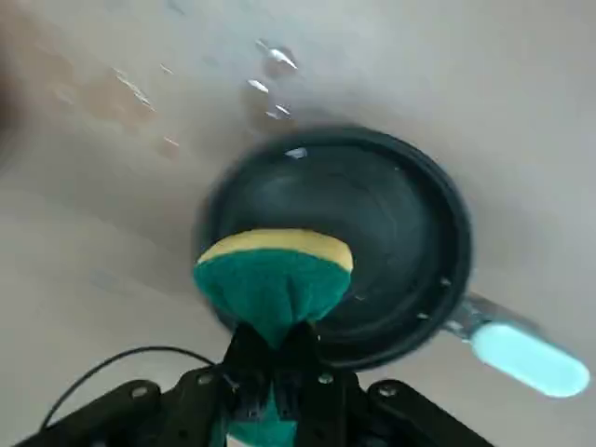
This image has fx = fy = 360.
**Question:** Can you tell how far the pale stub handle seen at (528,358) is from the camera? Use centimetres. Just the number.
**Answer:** 21.7

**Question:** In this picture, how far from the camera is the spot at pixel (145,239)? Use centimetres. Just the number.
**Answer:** 25.0

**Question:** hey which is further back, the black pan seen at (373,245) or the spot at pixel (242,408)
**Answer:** black pan seen at (373,245)

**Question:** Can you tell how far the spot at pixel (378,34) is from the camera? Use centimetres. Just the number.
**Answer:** 19.3

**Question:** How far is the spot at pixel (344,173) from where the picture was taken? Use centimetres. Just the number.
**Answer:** 21.8

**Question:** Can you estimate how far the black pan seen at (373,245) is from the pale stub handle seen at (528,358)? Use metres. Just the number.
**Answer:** 0.115

